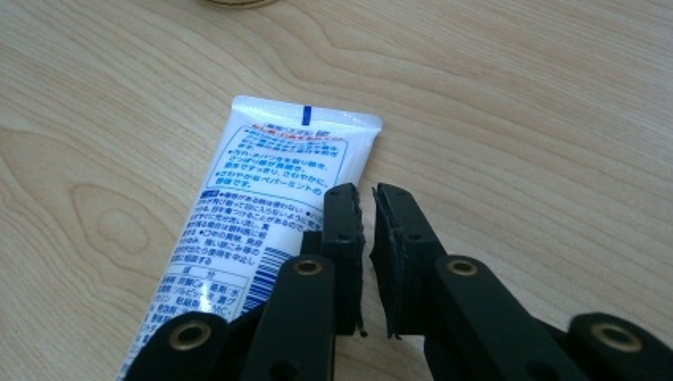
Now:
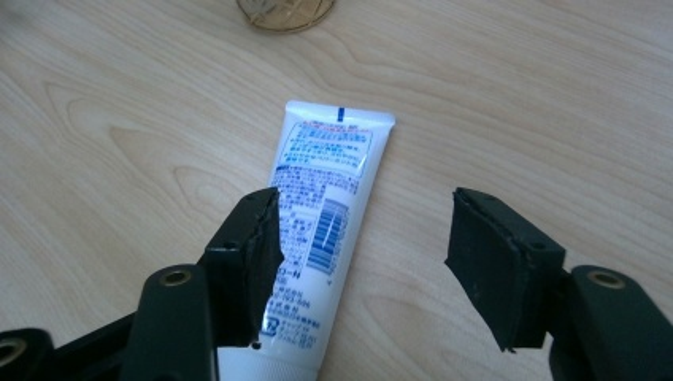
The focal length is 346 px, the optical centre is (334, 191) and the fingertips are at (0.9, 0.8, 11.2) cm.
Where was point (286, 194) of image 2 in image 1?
[206, 238]
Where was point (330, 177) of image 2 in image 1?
[278, 210]
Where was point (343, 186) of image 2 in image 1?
[297, 226]
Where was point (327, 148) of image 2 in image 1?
[279, 165]
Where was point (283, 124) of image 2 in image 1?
[225, 128]
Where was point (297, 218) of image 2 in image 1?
[217, 280]
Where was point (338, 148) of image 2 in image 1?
[296, 165]
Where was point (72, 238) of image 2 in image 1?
out of view
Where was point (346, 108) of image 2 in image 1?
[315, 108]
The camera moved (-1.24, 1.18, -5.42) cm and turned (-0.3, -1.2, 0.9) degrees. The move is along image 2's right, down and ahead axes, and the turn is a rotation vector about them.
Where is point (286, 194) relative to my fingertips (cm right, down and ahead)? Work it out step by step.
In image 1: (206, 238)
Lens distortion: small
With the camera's turn undone = (206, 238) rotated by (0.3, 1.2, -0.9) degrees = (215, 238)
Shift in x = 215 - 286 = -71 px
Pixels from centre = 215 - 334 = -119 px
Depth = (focal length * move right - pixels from centre * move ahead) / shift = (346 * (-1.24) - (-119) * (-5.42)) / (-71) = (-429.04 - 644.98) / (-71) = -1074.02 / (-71) = 15.1 cm
Right of the camera = (x - centre x) * depth / focal length = (286 - 334) * 15.1 / 346 = -2.1 cm
Down from the camera = (y - centre y) * depth / focal length = (194 - 191) * 15.1 / 346 = 0.1 cm
From the fingertips = (right, down, depth) - fingertips = (-2.1, 0.1, 15.1) - (0.9, 0.8, 11.2) = (-3.0, -0.7, 3.9) cm
Is that point where the fingertips would close? no
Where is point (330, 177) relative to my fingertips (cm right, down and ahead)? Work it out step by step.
In image 1: (278, 210)
Lens distortion: small
With the camera's turn undone = (278, 210) rotated by (0.3, 1.2, -0.9) degrees = (286, 209)
Shift in x = 286 - 330 = -44 px
Pixels from centre = 286 - 334 = -48 px
Depth = (focal length * move right - pixels from centre * move ahead) / shift = (346 * (-1.24) - (-48) * (-5.42)) / (-44) = (-429.04 - 260.16) / (-44) = -689.2 / (-44) = 15.7 cm
Right of the camera = (x - centre x) * depth / focal length = (330 - 334) * 15.7 / 346 = -0.2 cm
Down from the camera = (y - centre y) * depth / focal length = (177 - 191) * 15.7 / 346 = -0.6 cm
From the fingertips = (right, down, depth) - fingertips = (-0.2, -0.6, 15.7) - (0.9, 0.8, 11.2) = (-1.1, -1.4, 4.5) cm
Is that point where the fingertips would close? no
